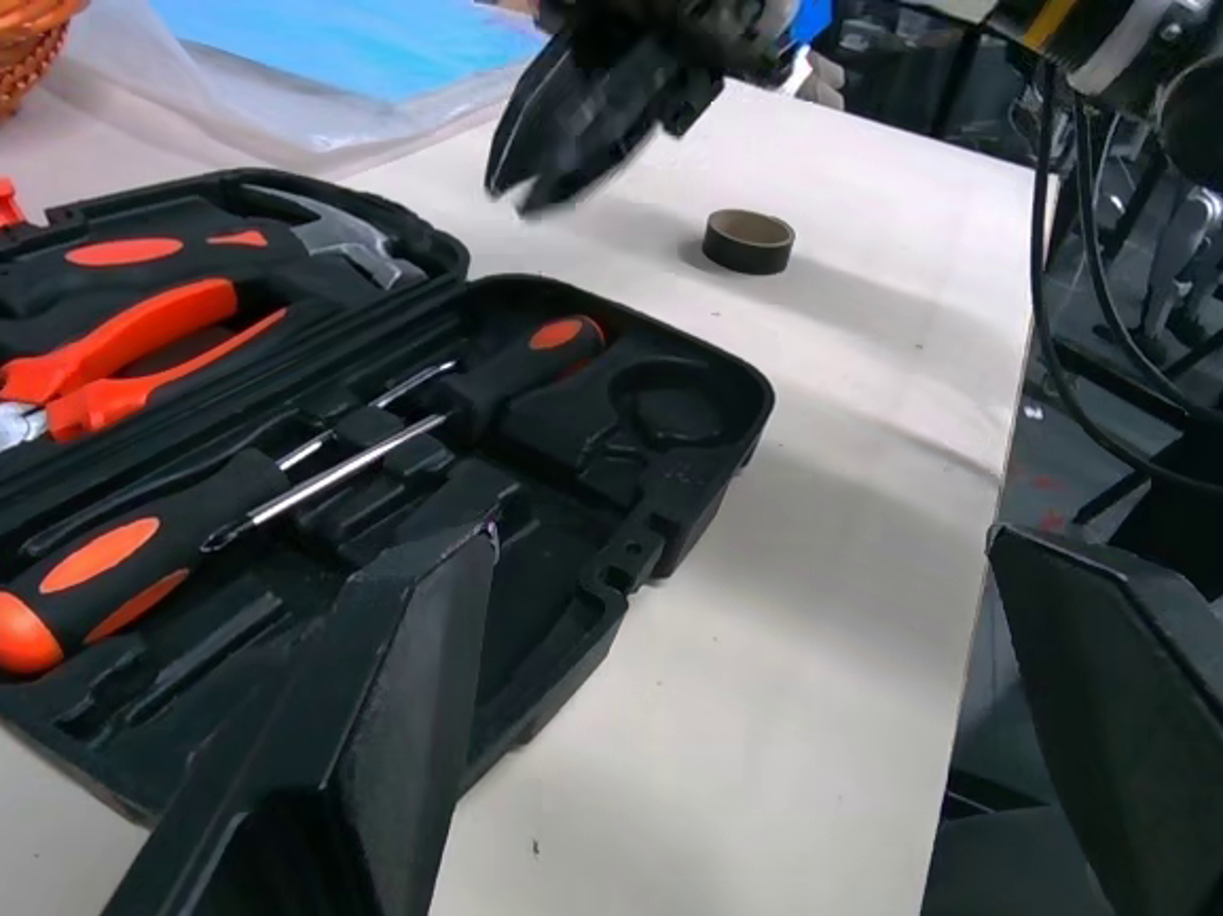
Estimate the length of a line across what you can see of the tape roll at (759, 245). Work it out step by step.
True size ~ 4.8 cm
Edges: (705, 232), (791, 253)
Size in pixels = sqrt((791 - 705)**2 + (253 - 232)**2) = 89 px
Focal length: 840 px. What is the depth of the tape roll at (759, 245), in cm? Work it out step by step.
Distance = focal length * true size / size in pixels = 840 * 4.8 / 89 = 45.3 cm
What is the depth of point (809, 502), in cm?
31.7
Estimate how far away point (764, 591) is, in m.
0.276
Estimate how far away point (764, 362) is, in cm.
38.7
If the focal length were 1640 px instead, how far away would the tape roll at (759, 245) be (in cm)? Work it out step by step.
Distance = focal length * true size / size in pixels = 1640 * 4.8 / 89 = 88.4 cm
